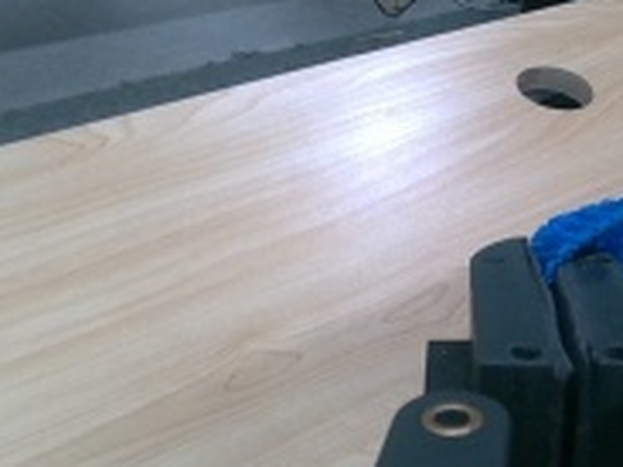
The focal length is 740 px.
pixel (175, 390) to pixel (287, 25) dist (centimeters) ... 146.0
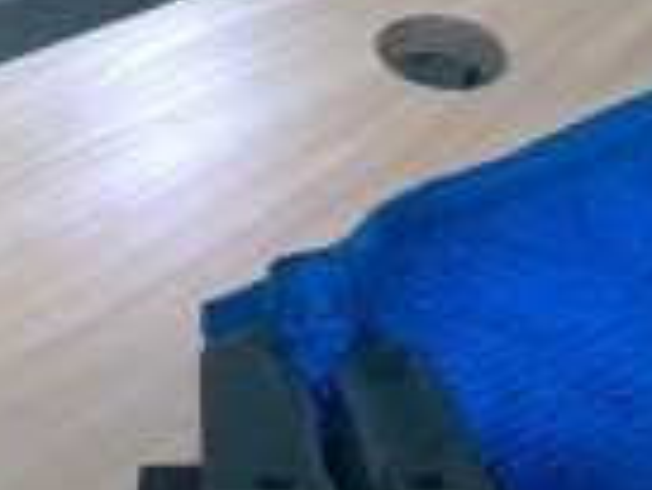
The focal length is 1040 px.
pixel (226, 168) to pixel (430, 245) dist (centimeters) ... 22.5
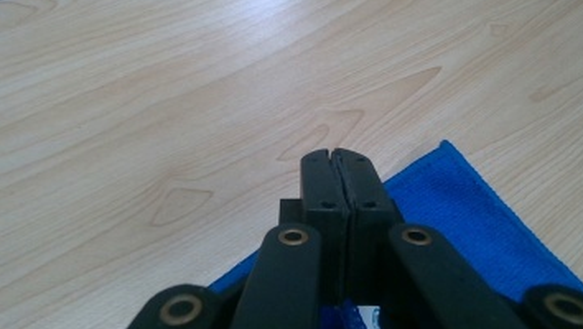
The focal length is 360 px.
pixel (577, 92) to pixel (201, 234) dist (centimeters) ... 26.1
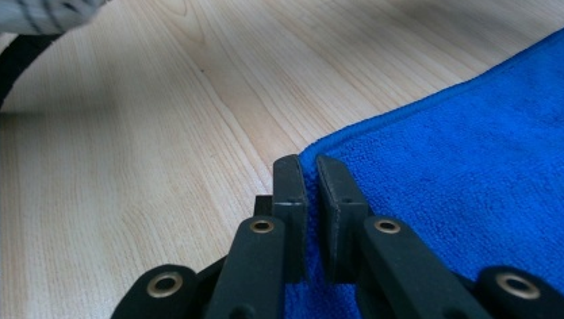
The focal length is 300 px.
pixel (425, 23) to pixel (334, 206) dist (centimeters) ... 17.6
